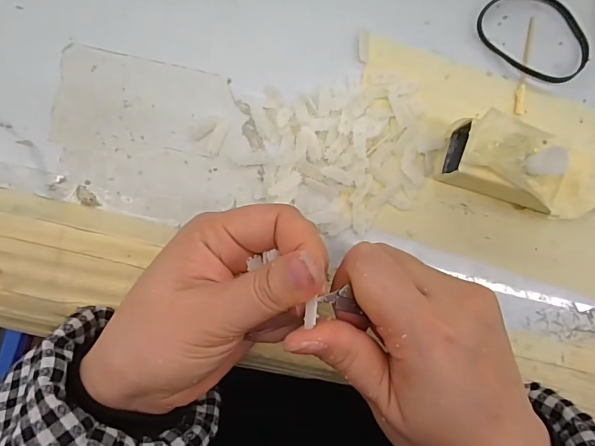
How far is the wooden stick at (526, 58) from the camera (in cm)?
25.9
